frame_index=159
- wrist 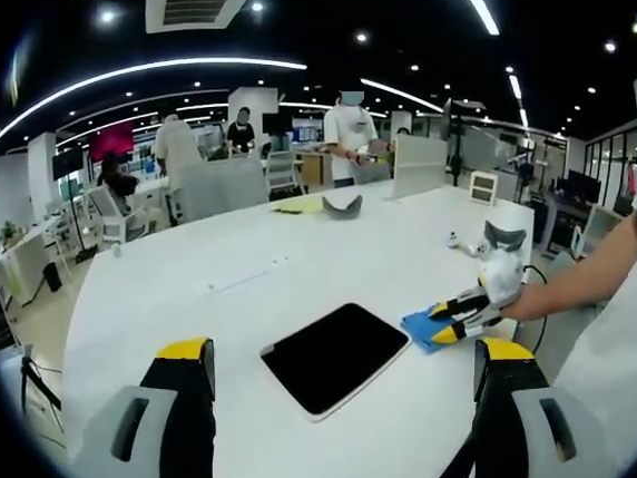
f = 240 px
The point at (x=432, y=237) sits 79.1 cm from the camera.
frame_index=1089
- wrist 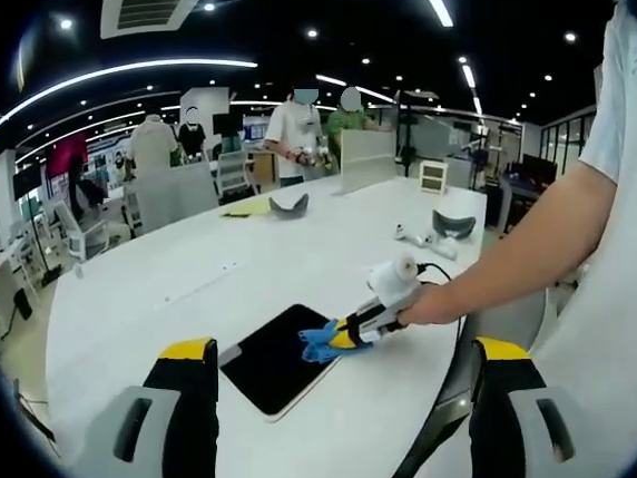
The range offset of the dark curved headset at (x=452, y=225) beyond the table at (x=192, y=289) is 22.5 cm.
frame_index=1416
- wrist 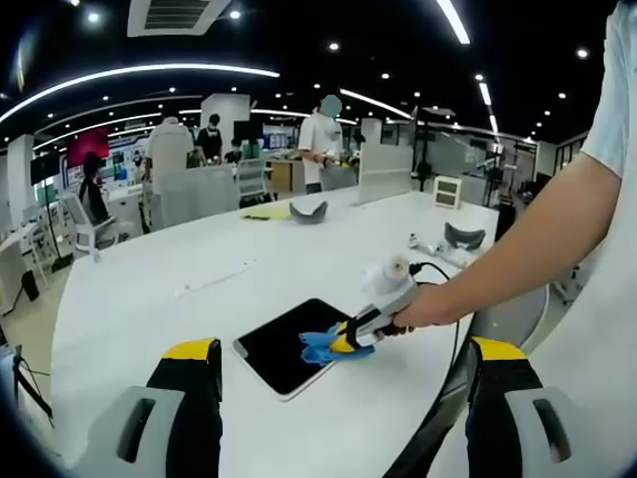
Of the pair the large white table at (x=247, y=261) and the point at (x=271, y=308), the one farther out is the large white table at (x=247, y=261).
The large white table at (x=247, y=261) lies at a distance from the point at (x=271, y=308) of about 24.6 cm.
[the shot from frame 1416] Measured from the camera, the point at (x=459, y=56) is 248.8 cm away.
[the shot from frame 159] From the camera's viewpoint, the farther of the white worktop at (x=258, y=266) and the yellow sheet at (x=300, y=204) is the yellow sheet.
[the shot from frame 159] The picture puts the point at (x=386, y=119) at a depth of 534.8 cm.
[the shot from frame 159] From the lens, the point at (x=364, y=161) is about 156.2 cm away.
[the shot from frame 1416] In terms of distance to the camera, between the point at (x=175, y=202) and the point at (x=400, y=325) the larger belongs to the point at (x=175, y=202).
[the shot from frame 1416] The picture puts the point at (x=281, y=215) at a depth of 116.3 cm.
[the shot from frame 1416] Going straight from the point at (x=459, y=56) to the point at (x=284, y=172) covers 412.7 cm.
